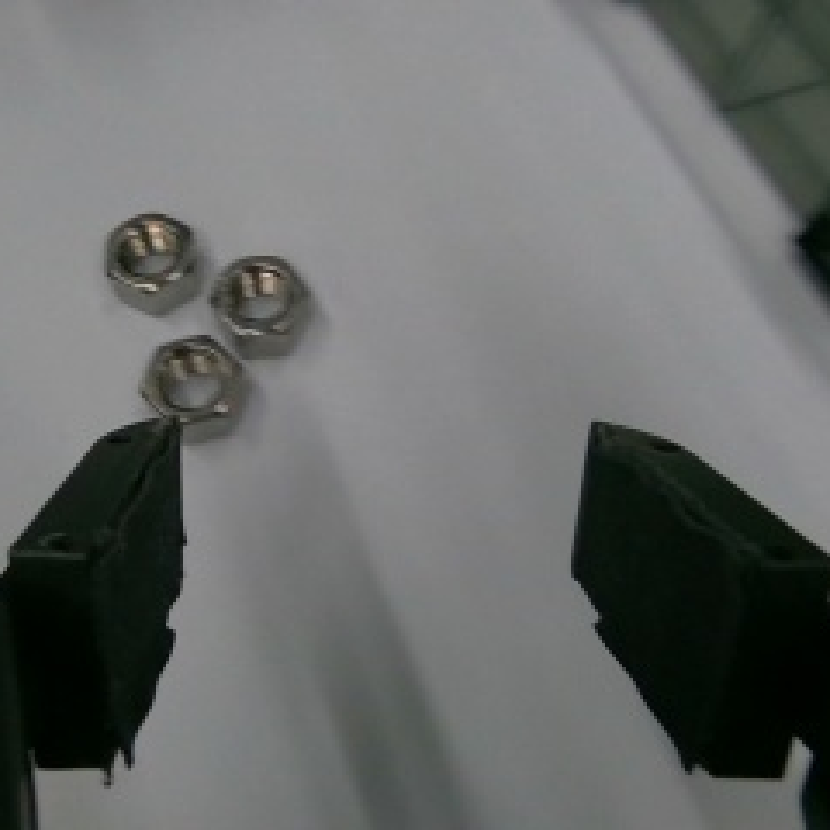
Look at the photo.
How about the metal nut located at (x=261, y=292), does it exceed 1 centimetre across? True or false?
true
